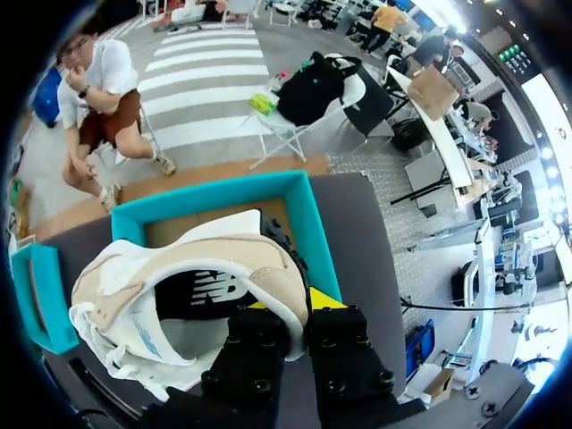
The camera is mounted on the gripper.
Input: distance from camera to the point at [451, 156]?
Output: Roughly 110.7 centimeters.
Input: Give the range difference of the point at [370, 149] relative to the point at [327, 339].
Output: Roughly 168.7 centimeters.
Input: For this photo, is the point at [419, 232] or the point at [357, 254] closer to the camera?
Output: The point at [357, 254].
Input: The point at [361, 246] is how far from the camera?
Output: Roughly 52.6 centimeters.
Input: Is the point at [230, 71] in excess of 80 centimeters from the lens? (Y/N)
Output: Y.
Input: what is distance between the point at [451, 156] and the point at [327, 339]
Output: Roughly 172.6 centimeters.
